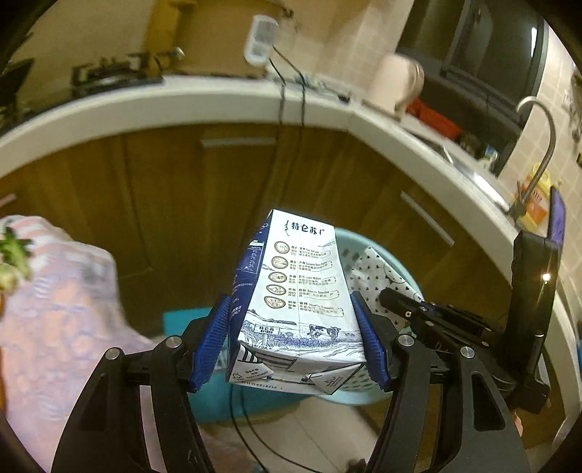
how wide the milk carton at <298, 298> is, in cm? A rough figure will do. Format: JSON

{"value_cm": 6}

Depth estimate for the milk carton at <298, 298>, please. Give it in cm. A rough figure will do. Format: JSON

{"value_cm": 11}

